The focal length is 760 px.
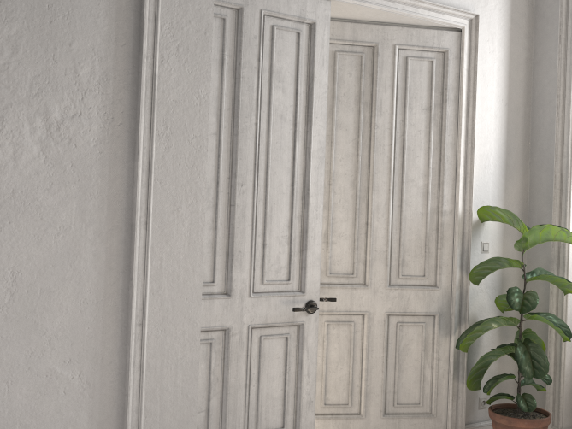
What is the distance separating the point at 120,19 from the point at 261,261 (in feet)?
4.98

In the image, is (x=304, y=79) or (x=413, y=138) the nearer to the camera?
(x=304, y=79)

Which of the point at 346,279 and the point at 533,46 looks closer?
the point at 346,279

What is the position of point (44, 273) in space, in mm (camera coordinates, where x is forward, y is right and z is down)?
(3634, -1150, 278)

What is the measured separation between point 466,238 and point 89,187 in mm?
2587

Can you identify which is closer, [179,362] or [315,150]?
[179,362]

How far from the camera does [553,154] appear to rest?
528cm

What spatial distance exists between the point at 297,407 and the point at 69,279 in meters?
1.59

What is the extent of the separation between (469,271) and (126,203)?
2429 mm

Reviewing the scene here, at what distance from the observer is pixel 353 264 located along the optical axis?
500cm

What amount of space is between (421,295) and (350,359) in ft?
2.10

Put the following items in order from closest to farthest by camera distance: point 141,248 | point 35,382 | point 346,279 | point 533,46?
point 35,382
point 141,248
point 346,279
point 533,46

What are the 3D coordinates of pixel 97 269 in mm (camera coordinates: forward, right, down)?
(3772, -933, 272)

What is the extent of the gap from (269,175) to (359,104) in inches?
40.0

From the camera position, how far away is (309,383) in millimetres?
4498

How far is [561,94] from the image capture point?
5201 mm

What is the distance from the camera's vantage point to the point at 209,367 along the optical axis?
4167 mm

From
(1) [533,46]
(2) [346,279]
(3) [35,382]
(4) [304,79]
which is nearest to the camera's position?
(3) [35,382]

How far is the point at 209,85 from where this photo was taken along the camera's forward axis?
4.07 metres

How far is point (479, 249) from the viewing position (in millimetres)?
5202

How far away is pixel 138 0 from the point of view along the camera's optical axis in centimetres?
384

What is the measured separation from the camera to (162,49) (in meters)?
3.92

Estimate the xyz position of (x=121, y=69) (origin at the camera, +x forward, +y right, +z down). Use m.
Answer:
(3.81, -0.82, -0.73)
